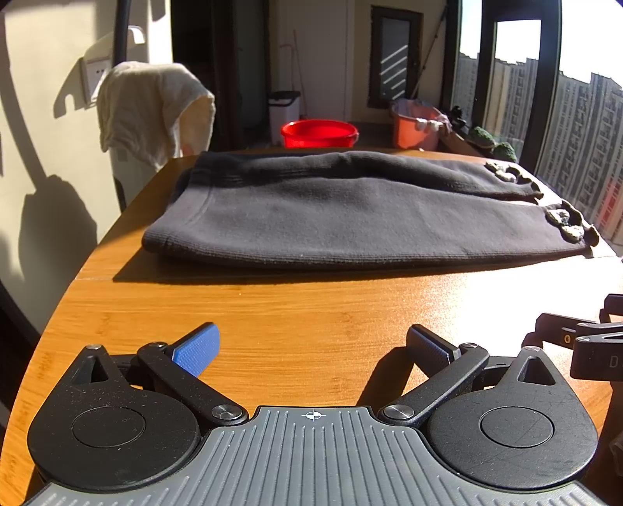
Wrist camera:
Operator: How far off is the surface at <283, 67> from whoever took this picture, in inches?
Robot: I'd estimate 79 inches.
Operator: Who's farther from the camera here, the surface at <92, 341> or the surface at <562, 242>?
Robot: It would be the surface at <562, 242>.
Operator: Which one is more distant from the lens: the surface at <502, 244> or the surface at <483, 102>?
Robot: The surface at <483, 102> is further away.
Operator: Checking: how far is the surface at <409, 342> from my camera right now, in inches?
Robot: Approximately 5 inches.
